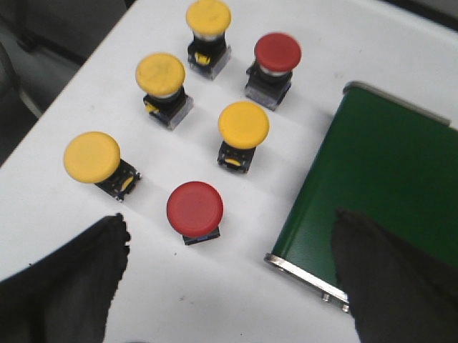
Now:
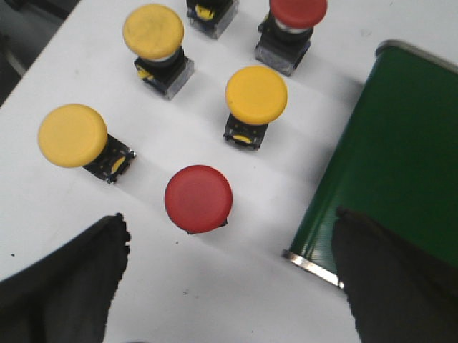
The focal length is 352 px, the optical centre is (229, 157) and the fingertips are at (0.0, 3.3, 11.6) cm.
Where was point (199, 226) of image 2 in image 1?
[195, 230]
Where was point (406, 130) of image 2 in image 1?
[367, 153]
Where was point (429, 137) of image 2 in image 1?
[386, 159]
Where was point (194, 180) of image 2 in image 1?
[192, 193]
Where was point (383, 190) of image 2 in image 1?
[348, 203]
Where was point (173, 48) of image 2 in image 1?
[176, 87]
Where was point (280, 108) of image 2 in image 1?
[264, 134]
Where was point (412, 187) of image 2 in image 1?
[372, 200]
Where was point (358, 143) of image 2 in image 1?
[326, 164]
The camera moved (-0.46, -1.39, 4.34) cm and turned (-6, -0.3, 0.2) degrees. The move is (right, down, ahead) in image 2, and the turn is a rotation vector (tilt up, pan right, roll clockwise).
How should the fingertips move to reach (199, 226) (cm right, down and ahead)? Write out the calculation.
Same point in image 1: (195, 230)
Lens distortion: small
Without the rotation = (195, 230) rotated by (6, 0.3, -0.2) degrees = (198, 192)
Disparity in y = 192 − 226 = -34 px
Pixels from centre = 192 − 157 = 35 px
Depth = (focal length × move down − pixels from centre × move ahead) ÷ disparity = (352 × (-1.39) − 35 × 4.34) ÷ (-34) = (-489.28 − 151.9) ÷ (-34) = -641.18 ÷ (-34) = 18.9 cm
Right of the camera = (x − centre x) × depth ÷ focal length = (199 − 229) × 18.9 ÷ 352 = -1.6 cm
Down from the camera = (y − centre y) × depth ÷ focal length = (226 − 157) × 18.9 ÷ 352 = 3.7 cm
Offset = (right, down, depth) − fingertips = (-1.6, 3.7, 18.9) − (0.0, 3.3, 11.6) = (-1.6, 0.4, 7.3) cm
Would the fingertips close on that exact spot? no
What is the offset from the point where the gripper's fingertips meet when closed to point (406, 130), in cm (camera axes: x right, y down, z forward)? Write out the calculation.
Same point in image 1: (367, 153)
Lens distortion: small
Without the rotation = (367, 153) rotated by (6, 0.3, -0.2) degrees = (370, 115)
Disparity in x = 370 − 406 = -36 px
Pixels from centre = 370 − 229 = 141 px
Depth = (focal length × move right − pixels from centre × move ahead) ÷ disparity = (352 × (-0.46) − 141 × 4.34) ÷ (-36) = (-161.92 − 611.94) ÷ (-36) = -773.86 ÷ (-36) = 21.5 cm
Right of the camera = (x − centre x) × depth ÷ focal length = (406 − 229) × 21.5 ÷ 352 = 10.8 cm
Down from the camera = (y − centre y) × depth ÷ focal length = (130 − 157) × 21.5 ÷ 352 = -1.6 cm
Offset = (right, down, depth) − fingertips = (10.8, -1.6, 21.5) − (0.0, 3.3, 11.6) = (10.8, -4.9, 9.9) cm
Would the fingertips close on that exact spot? no
